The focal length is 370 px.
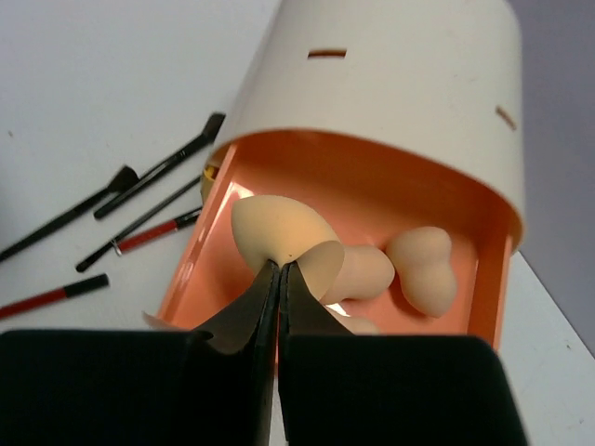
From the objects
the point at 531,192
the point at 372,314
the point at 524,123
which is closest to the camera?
the point at 372,314

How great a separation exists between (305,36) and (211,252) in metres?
0.143

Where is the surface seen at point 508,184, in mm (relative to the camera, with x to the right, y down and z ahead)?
(116, -24, 199)

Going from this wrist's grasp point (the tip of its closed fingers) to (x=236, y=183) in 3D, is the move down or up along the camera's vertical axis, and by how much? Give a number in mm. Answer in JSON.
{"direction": "up", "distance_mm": 46}

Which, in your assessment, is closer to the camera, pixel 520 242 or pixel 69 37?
pixel 520 242

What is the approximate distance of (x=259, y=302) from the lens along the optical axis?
3.87 inches

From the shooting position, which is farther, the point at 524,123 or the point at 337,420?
the point at 524,123

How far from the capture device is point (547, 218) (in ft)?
1.379

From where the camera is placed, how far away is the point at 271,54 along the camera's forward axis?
23.3cm

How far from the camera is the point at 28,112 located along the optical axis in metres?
0.414

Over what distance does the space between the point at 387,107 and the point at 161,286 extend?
295mm

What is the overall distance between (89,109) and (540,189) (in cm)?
53.4

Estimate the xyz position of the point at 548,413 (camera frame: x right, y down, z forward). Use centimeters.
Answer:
(28.4, 21.0, 40.9)

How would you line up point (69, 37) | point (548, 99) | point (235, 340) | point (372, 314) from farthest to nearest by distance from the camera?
1. point (69, 37)
2. point (548, 99)
3. point (372, 314)
4. point (235, 340)

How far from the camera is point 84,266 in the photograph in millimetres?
367

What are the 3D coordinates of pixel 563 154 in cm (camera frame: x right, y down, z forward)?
(27.6, -7.7, 37.3)

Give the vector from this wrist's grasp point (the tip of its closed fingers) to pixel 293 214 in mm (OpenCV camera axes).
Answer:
(4, -22, 0)

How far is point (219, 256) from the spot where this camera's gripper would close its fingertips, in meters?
0.080

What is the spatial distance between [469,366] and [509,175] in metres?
0.205

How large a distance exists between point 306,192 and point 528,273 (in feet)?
1.231

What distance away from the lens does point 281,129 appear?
0.190m

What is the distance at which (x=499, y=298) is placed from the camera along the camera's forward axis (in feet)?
0.723

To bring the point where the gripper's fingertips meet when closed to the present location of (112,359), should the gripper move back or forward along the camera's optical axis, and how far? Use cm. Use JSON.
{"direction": "back", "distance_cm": 11.7}

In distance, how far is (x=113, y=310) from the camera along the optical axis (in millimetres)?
362

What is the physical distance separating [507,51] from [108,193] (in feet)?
1.269

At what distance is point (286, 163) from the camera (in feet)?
0.814

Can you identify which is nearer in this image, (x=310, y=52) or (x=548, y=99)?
(x=310, y=52)
